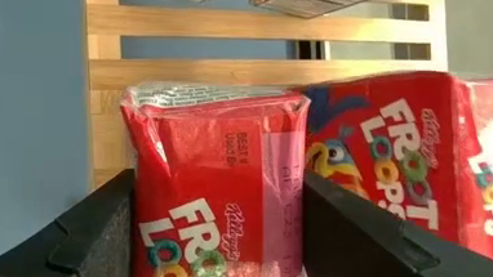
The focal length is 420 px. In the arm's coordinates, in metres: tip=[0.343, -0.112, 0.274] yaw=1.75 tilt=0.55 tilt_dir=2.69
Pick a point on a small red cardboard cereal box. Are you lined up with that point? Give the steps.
Small red cardboard cereal box: at (214, 214)
Where the gripper would land: (226, 190)
Gap right in the picture ≈ -0.012 m
Gap up in the picture ≈ -0.003 m
Picture right, in the arm's axes = (cos(yaw), sin(yaw)) = (cos(1.75), sin(1.75)) = (-0.178, 0.984)
Picture up, in the arm's axes = (-sin(yaw), cos(yaw)) = (-0.984, -0.178)
Move = gap right * picture right + gap up * picture up = -0.012 * (-0.178, 0.984) + (-0.003) * (-0.984, -0.178) = (0.005, -0.011) m
Target = tip + move = (0.343, -0.112) + (0.005, -0.011) = (0.348, -0.123) m
Distance to move = sqrt(0.005^2 + (-0.011)^2) = 0.012 m
Lined up (within 0.02 m)? 0.012 < 0.02, so yes
